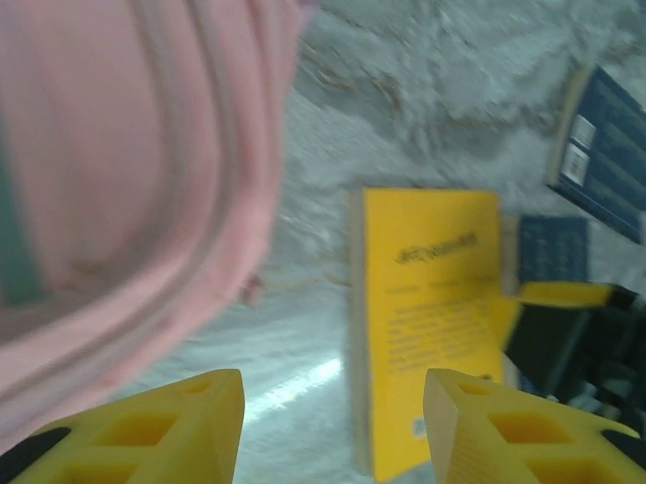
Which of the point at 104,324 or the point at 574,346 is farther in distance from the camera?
the point at 574,346

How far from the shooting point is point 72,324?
200 millimetres

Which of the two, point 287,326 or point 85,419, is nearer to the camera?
point 85,419

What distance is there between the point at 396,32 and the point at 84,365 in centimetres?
30.9

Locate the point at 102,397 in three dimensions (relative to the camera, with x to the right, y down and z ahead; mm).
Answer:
(-123, 85, 214)

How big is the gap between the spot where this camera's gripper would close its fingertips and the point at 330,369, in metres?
0.197

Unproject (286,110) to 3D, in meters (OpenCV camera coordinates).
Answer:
(-0.028, -0.089, 0.265)

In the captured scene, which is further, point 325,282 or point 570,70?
point 570,70

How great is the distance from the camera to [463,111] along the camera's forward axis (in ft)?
1.113

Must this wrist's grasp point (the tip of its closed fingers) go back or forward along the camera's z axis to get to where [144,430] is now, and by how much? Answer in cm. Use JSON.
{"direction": "back", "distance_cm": 2.0}

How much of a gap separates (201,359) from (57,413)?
76mm

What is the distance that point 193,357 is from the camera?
0.783 feet

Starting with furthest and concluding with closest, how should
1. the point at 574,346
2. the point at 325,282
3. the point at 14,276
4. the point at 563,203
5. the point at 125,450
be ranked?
the point at 563,203, the point at 325,282, the point at 574,346, the point at 14,276, the point at 125,450

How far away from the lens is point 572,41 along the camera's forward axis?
40.9 cm

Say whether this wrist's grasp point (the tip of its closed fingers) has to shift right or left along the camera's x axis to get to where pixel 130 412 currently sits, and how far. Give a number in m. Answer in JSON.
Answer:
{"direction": "left", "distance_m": 0.037}

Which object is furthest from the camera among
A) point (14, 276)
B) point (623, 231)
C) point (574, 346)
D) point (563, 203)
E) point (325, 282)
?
point (623, 231)

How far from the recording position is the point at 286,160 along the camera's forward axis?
0.871 ft

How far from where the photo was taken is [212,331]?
0.801ft

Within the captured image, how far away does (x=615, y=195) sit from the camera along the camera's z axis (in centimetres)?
43.1

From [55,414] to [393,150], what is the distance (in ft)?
0.889

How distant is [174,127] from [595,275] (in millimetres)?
442

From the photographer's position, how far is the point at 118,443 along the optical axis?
6.7 centimetres

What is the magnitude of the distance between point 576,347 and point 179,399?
235 millimetres

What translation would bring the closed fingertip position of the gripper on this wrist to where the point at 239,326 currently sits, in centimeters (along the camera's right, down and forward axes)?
(-5.7, 1.8, 15.9)

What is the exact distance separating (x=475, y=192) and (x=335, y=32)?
166 mm

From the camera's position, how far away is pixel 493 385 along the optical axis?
0.264 feet

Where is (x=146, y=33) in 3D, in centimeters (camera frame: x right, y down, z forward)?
(-10.4, -12.0, 22.5)
